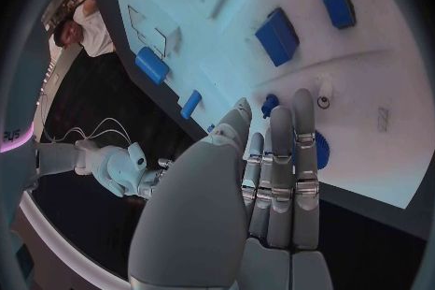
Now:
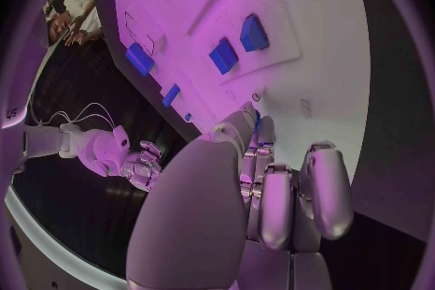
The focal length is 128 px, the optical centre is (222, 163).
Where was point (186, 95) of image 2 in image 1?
[209, 103]
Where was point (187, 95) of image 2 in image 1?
[210, 103]
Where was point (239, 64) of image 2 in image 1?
[300, 50]
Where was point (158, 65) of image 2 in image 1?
[173, 69]
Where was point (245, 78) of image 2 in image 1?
[301, 74]
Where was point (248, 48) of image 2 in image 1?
[341, 18]
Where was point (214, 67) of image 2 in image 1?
[255, 60]
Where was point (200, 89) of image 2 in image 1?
[229, 94]
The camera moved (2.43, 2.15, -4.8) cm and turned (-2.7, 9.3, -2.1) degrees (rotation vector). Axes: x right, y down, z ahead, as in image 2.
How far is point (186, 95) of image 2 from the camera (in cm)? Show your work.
Same point in image 1: (209, 103)
Lens distortion: too large to triangulate
Estimated depth ≈ 23.1 cm
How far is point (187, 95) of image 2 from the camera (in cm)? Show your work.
Same point in image 1: (210, 103)
Lens distortion: too large to triangulate
Estimated depth ≈ 23.1 cm
